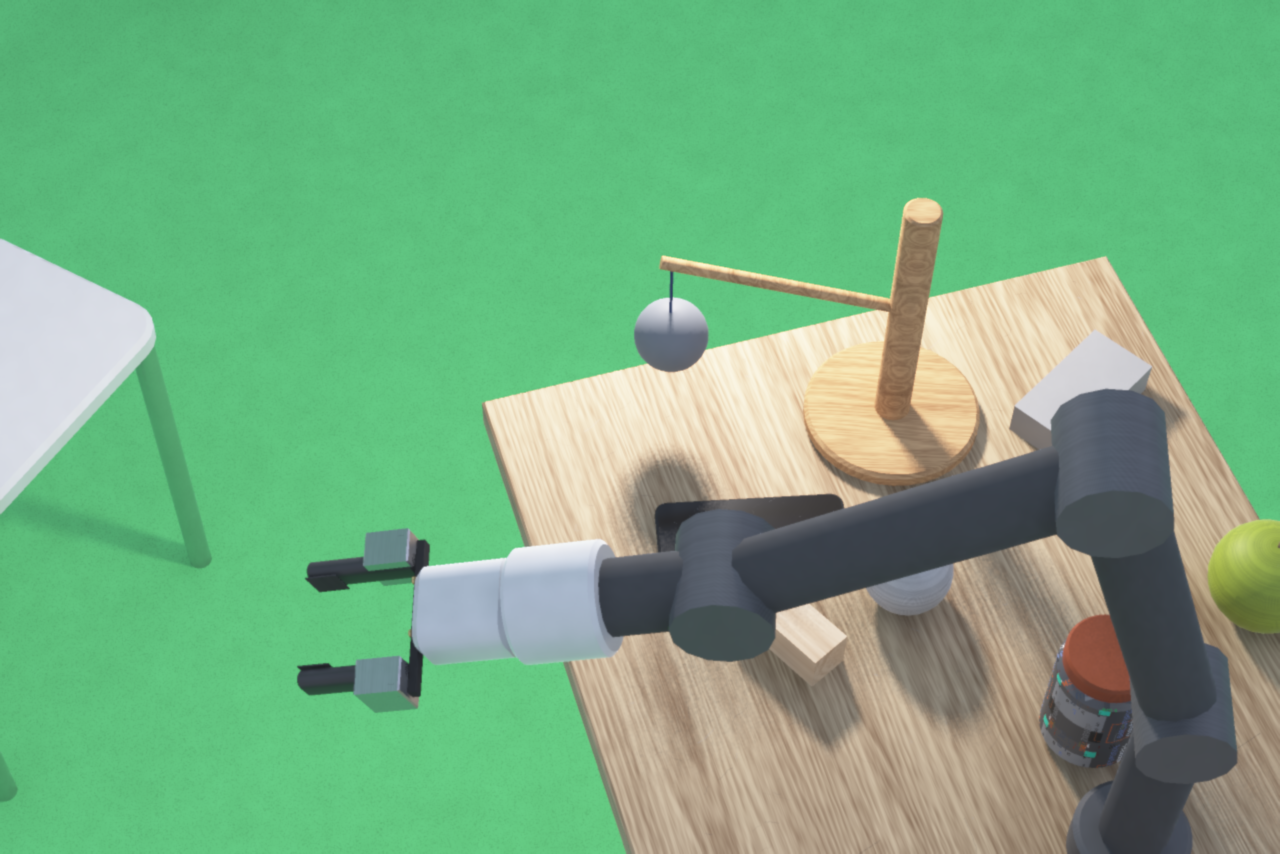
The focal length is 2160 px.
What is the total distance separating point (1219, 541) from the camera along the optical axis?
1.64m

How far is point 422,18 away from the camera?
3.37 metres

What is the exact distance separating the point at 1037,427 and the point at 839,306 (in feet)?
4.44

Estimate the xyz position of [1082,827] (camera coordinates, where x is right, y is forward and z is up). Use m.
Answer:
(0.298, 1.455, -0.269)

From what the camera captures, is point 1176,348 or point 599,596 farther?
point 1176,348

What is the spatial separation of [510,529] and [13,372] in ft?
2.30

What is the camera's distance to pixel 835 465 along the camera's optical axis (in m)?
1.67

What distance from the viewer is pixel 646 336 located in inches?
63.78

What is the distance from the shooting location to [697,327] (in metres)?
1.62

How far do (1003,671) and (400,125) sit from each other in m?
1.88

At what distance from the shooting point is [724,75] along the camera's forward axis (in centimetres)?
329.7

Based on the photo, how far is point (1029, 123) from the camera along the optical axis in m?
3.24

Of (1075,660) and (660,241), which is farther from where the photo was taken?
(660,241)

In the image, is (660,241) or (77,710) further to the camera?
(660,241)

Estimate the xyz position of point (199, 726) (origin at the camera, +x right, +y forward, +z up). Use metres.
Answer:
(-0.531, 2.607, -0.361)

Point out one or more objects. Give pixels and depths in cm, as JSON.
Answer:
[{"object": "ball", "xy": [671, 335], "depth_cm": 161.3}]

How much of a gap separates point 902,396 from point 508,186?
1.57 meters

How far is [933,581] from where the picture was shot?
1.55 meters
